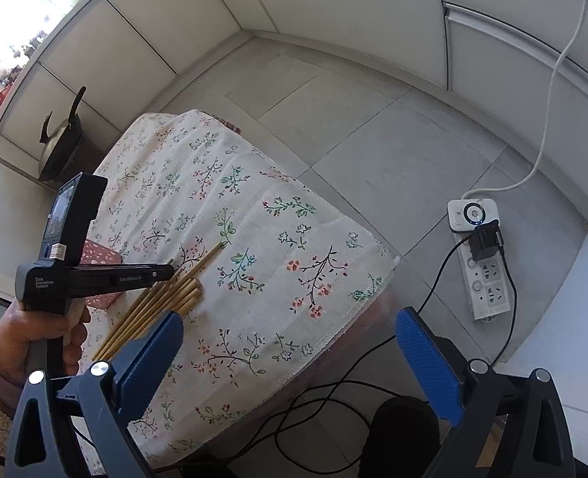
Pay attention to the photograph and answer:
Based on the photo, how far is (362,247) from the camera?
22.5 centimetres

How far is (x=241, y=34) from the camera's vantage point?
3.466ft

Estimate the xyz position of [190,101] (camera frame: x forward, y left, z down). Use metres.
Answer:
(1.037, 0.476, -0.636)

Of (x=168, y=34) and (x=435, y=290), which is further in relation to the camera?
(x=168, y=34)

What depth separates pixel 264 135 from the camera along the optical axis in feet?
2.362

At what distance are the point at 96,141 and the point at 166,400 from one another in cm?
134.6

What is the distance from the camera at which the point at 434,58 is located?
0.392 m

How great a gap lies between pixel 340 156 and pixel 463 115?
13.33 inches

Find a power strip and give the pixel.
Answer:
[487, 292]

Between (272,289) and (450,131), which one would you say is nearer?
(272,289)

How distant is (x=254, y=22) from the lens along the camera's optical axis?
0.874m

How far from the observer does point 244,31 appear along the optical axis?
104.6 centimetres

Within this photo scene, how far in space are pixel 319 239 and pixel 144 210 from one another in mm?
283

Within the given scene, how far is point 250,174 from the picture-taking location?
292 millimetres

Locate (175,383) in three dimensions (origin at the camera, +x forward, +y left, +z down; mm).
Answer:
(229, 125, 153)

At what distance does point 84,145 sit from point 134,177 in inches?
30.10

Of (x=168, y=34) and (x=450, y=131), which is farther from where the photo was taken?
(x=168, y=34)

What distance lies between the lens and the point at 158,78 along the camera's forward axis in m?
0.998
